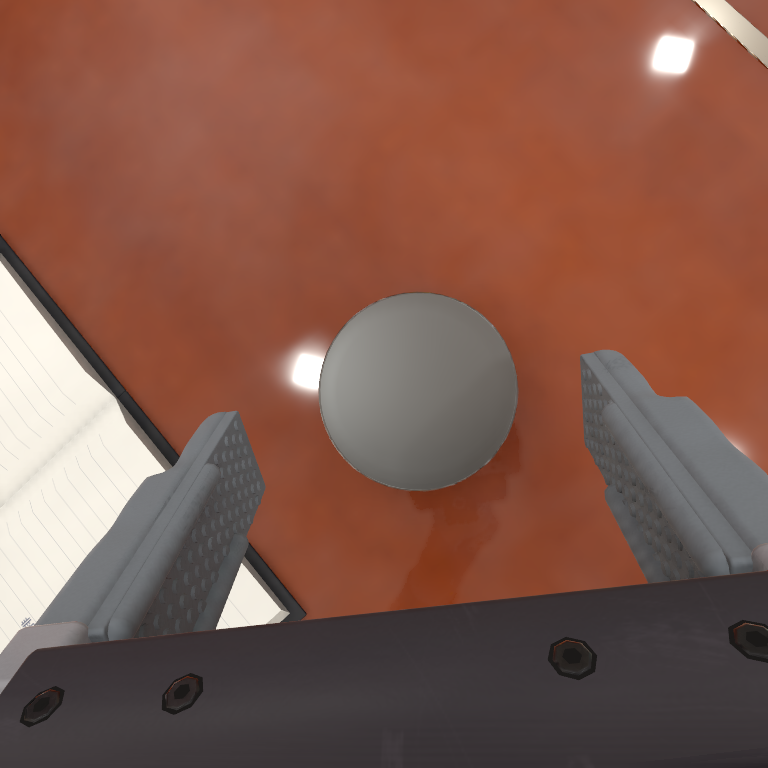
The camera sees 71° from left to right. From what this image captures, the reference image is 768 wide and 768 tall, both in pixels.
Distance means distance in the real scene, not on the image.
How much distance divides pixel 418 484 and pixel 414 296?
0.065 metres

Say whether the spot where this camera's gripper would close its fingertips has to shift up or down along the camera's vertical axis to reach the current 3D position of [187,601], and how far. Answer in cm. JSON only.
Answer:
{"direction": "down", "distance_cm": 3.3}

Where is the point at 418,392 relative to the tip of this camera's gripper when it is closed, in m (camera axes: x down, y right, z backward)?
(-0.009, 0.004, -0.032)

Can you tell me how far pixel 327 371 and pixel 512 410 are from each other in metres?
0.066

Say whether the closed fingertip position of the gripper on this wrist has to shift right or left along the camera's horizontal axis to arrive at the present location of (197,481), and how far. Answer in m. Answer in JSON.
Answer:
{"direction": "left", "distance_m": 0.050}

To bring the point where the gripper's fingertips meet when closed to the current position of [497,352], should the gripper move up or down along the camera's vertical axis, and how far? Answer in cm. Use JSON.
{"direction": "up", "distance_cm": 2.3}

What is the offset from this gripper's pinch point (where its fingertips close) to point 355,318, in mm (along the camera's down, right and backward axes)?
(-35, -18, -37)

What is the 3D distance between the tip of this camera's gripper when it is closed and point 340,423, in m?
0.042

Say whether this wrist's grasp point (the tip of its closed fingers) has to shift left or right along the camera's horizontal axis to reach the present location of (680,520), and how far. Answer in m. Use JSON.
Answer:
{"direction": "right", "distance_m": 0.039}

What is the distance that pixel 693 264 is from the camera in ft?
0.957

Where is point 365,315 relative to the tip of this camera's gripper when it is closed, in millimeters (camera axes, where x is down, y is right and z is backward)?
(-36, -14, -37)

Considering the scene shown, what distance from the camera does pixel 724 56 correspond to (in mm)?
297

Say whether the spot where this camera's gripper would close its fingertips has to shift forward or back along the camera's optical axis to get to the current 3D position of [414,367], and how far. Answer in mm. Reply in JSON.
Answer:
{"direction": "forward", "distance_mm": 33}

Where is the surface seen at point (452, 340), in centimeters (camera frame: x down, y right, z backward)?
(-1.5, 2.4, -18.5)

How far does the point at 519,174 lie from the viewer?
1.013 ft

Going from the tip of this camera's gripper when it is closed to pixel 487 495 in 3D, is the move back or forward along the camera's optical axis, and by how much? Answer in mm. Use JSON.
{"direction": "forward", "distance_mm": 146}

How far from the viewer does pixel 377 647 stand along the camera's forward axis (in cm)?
6.1

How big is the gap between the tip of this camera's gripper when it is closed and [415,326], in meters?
0.047

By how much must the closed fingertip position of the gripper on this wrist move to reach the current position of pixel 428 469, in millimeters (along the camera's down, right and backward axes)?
(17, 8, -30)

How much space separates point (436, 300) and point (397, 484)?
0.214 feet
